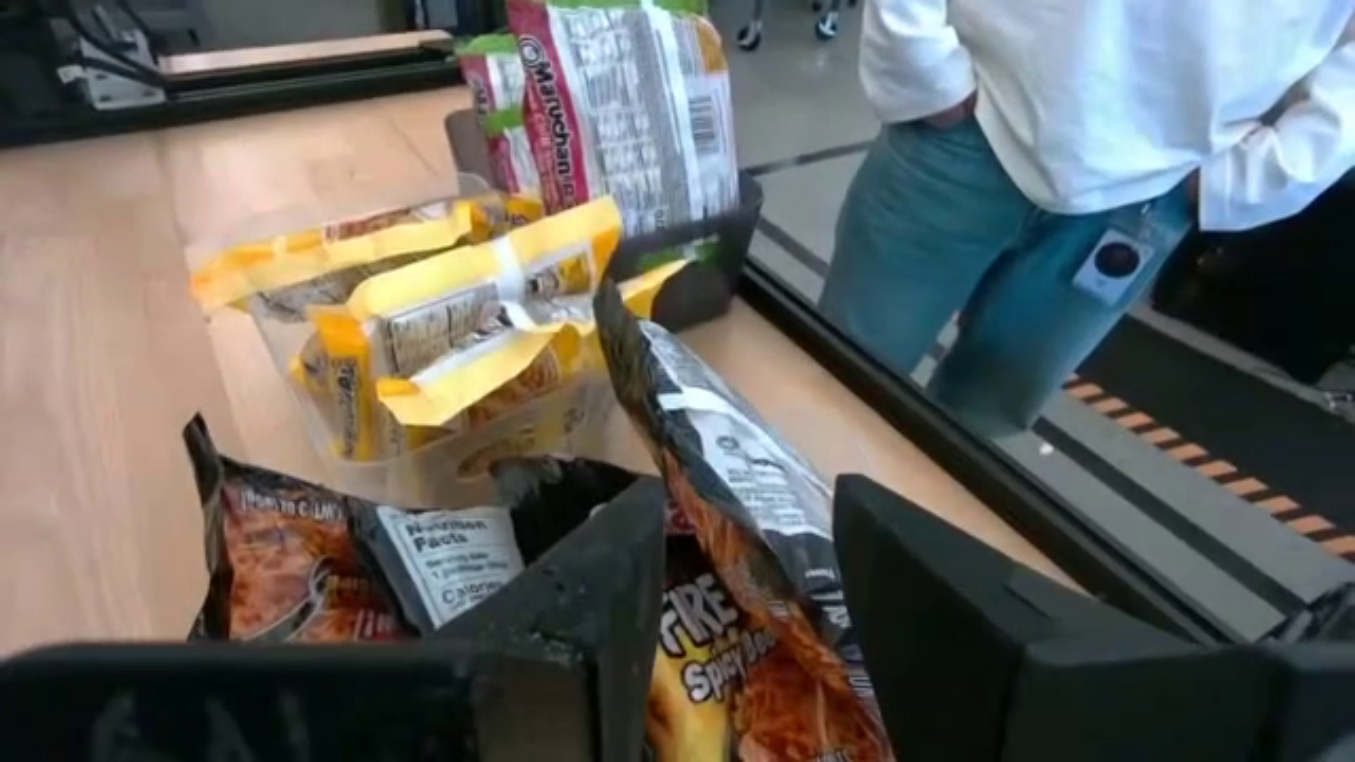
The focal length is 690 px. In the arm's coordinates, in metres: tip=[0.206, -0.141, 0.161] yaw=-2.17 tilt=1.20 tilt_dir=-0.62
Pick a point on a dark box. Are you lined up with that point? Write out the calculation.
Dark box: at (699, 252)
Where the gripper would land, going straight down: (693, 744)
Offset right in the image ≈ 0.007 m
Offset up in the image ≈ 0.269 m
Image right, in the arm's axes = (cos(yaw), sin(yaw)) = (cos(-2.17), sin(-2.17)) = (-0.564, -0.826)
Image up, in the arm's axes = (-sin(yaw), cos(yaw)) = (0.826, -0.564)
Move = offset right × image right + offset up × image up = 0.007 × (-0.564, -0.826) + 0.269 × (0.826, -0.564) = (0.218, -0.157) m
Target = tip + move = (0.206, -0.141) + (0.218, -0.157) = (0.424, -0.298) m
Length of the move = √(0.218² + (-0.157)²) = 0.269 m
Lined up (within 0.02 m)? 0.269 ≥ 0.02, so no
